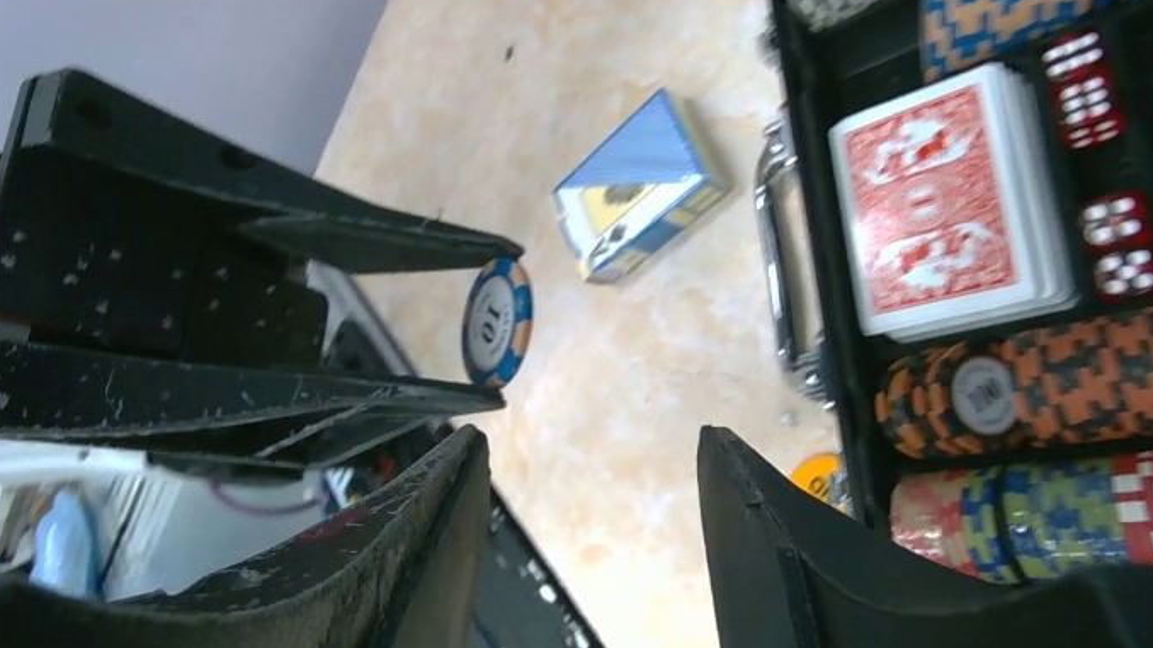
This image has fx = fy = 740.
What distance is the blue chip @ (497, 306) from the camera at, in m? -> 0.215m
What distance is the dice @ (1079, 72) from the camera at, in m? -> 0.251m
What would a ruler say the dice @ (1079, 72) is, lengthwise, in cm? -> 3.9cm
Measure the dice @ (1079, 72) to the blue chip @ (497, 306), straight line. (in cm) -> 21.4cm
